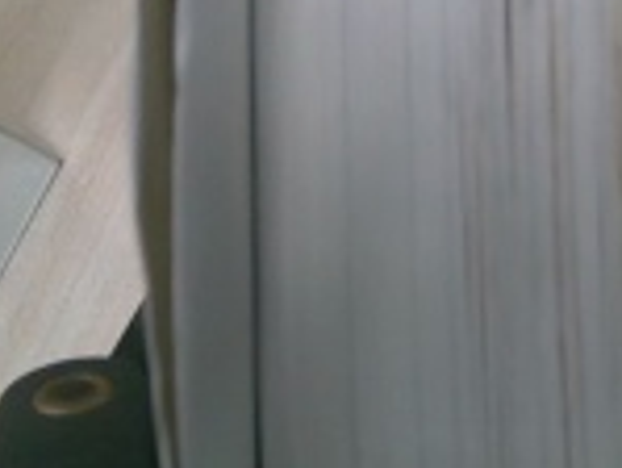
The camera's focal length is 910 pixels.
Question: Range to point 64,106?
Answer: 10.3 in

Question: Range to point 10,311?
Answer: 10.3 in

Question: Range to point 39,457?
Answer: 3.0 in

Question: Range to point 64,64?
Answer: 10.3 in

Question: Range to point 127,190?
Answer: 10.3 in

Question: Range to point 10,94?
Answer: 10.4 in

